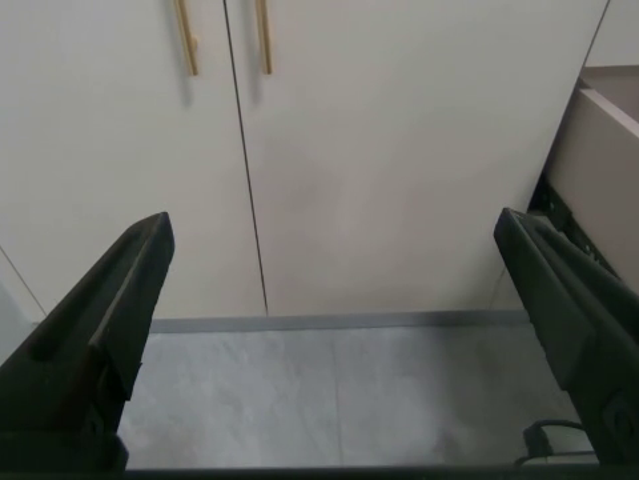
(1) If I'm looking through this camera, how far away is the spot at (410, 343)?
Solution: 83.9 cm
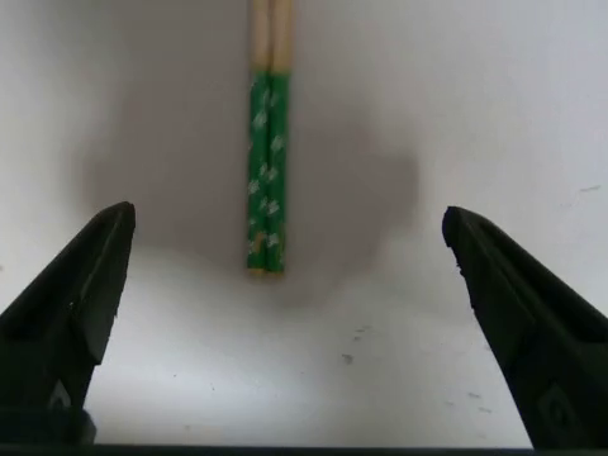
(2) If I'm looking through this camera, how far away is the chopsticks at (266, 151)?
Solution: 14.9 cm
